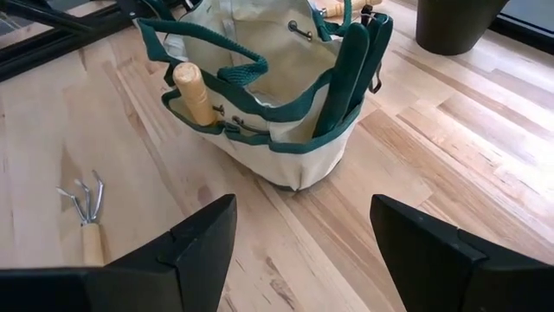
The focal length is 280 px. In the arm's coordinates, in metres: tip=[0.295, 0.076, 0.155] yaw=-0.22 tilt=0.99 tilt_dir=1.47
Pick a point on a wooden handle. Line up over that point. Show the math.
Wooden handle: at (195, 91)
Going straight down, the gripper lands at: (328, 288)
Offset right in the image ≈ -0.074 m
Offset up in the image ≈ 0.097 m
Image right, in the arm's axes = (cos(yaw), sin(yaw)) = (cos(-0.22), sin(-0.22)) = (0.976, -0.218)
Image up, in the arm's axes = (-sin(yaw), cos(yaw)) = (0.218, 0.976)
Move = offset right × image right + offset up × image up = -0.074 × (0.976, -0.218) + 0.097 × (0.218, 0.976) = (-0.051, 0.111) m
Target = tip + move = (0.295, 0.076) + (-0.051, 0.111) = (0.244, 0.187) m
Distance to move = √((-0.051)² + 0.111²) = 0.122 m
Lined up before the move (within 0.02 m)? 0.122 ≥ 0.02, so no
